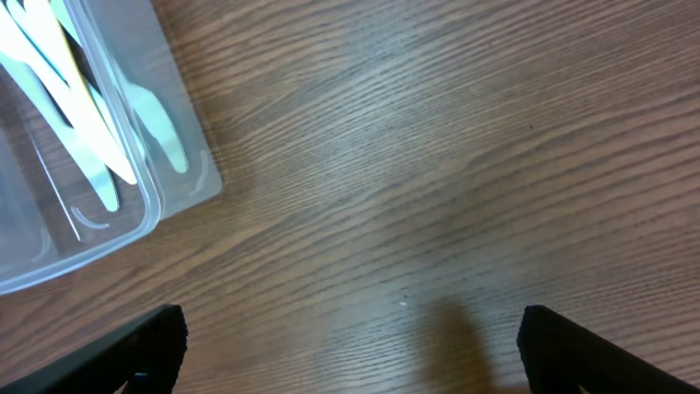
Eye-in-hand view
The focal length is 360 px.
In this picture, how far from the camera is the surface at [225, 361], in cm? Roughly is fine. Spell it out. thirty-two centimetres
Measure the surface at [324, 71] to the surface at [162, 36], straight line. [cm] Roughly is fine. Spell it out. fourteen centimetres
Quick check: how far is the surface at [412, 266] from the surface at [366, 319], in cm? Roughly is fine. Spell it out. six centimetres
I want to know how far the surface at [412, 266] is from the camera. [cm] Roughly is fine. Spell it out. twenty-eight centimetres
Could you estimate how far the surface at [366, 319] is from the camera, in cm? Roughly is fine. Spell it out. twenty-nine centimetres
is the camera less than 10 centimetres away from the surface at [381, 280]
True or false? false
